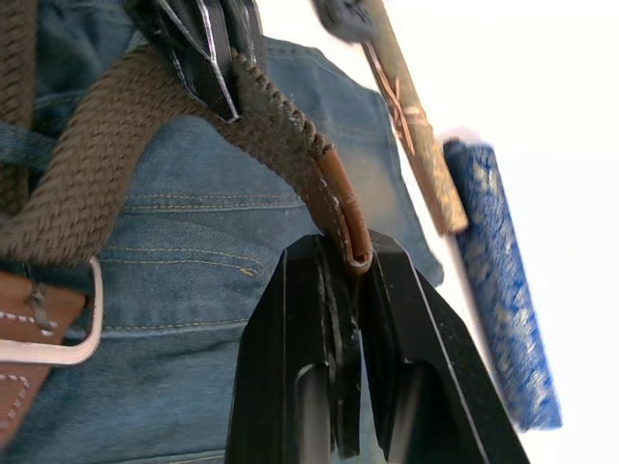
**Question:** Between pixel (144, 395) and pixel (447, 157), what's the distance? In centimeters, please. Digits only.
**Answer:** 54.0

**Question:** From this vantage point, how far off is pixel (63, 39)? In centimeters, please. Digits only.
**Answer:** 18.1

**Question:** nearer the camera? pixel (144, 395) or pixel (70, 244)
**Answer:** pixel (70, 244)

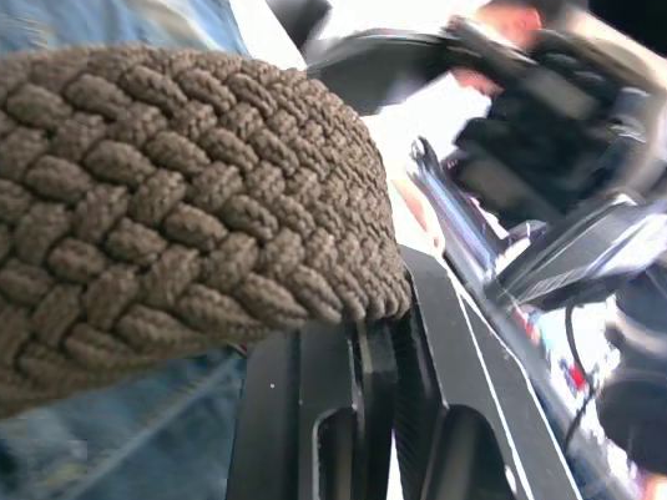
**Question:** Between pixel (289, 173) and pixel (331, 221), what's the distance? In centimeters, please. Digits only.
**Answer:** 0.8

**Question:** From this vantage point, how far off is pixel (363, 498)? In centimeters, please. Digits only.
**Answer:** 6.6

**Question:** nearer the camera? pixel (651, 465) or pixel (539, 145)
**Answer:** pixel (539, 145)

